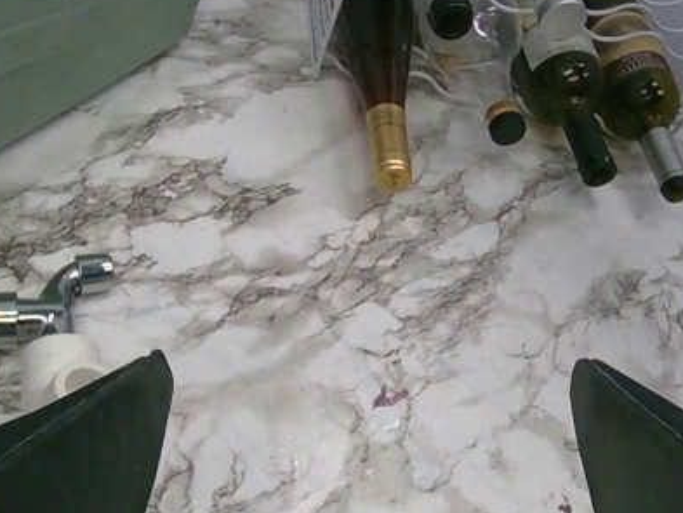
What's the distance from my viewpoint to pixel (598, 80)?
607 mm

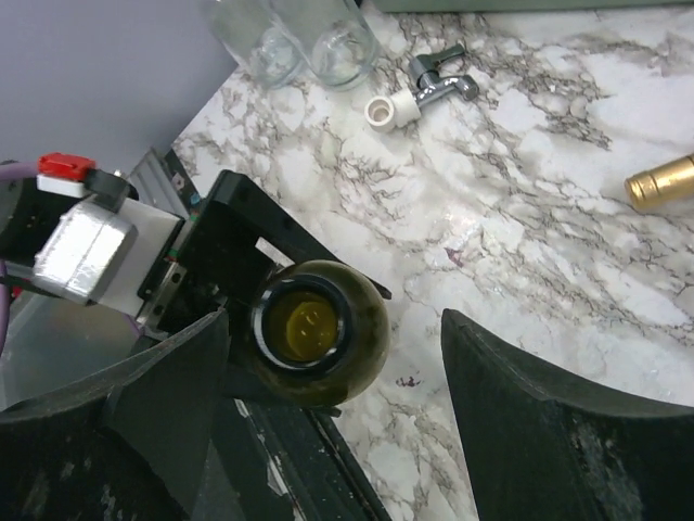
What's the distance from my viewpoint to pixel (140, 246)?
229 mm

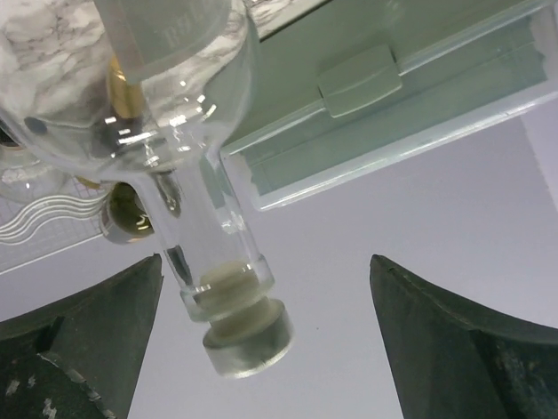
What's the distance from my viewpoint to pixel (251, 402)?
708 mm

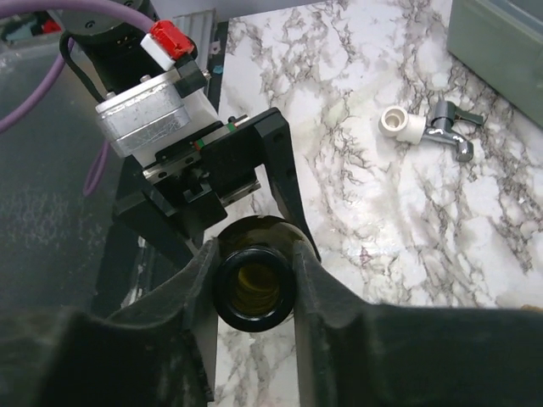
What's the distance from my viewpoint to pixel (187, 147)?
216 mm

